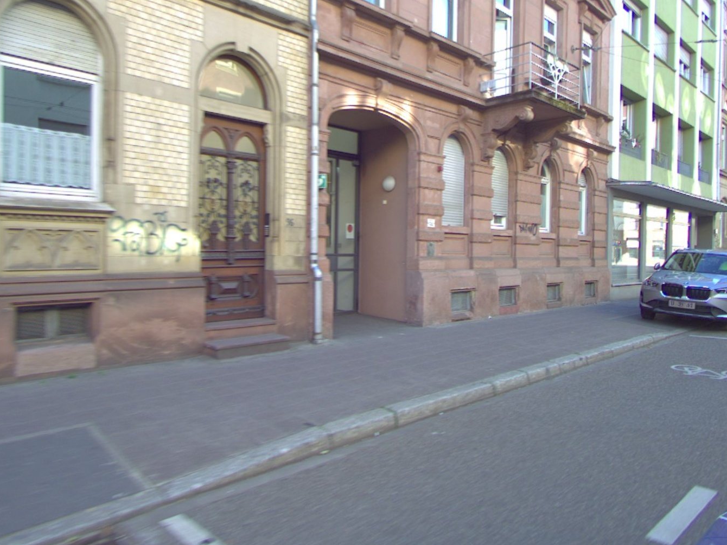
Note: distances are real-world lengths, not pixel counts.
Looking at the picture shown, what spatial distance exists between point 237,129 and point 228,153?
0.37 m

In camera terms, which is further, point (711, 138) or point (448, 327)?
point (711, 138)

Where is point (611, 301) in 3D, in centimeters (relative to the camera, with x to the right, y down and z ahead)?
(670, 74, 1560)

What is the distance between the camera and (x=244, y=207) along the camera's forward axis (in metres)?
7.59

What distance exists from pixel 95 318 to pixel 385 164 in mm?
6565

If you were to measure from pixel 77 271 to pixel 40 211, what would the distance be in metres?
0.75

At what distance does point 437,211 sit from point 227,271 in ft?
15.2

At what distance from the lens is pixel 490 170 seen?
11805mm

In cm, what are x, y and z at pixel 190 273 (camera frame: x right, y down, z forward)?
(-219, 2, 665)

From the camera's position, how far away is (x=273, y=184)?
25.2 ft

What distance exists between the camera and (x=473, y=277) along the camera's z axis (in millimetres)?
11220

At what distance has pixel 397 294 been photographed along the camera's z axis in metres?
10.7

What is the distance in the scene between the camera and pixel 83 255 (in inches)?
227

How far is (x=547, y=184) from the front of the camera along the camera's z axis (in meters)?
13.7

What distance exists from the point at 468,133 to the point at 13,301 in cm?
888

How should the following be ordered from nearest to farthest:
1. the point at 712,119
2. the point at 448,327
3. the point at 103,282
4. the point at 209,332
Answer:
the point at 103,282
the point at 209,332
the point at 448,327
the point at 712,119

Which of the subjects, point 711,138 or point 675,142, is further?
point 711,138

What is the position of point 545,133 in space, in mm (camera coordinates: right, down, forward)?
(4071, -3027, 12589)

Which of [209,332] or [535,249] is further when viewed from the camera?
[535,249]

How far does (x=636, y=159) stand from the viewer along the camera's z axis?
1781cm

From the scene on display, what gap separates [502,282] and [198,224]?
7.32 meters

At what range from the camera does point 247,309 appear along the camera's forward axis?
24.8 feet

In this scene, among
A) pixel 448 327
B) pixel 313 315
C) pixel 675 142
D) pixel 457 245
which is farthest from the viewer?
pixel 675 142
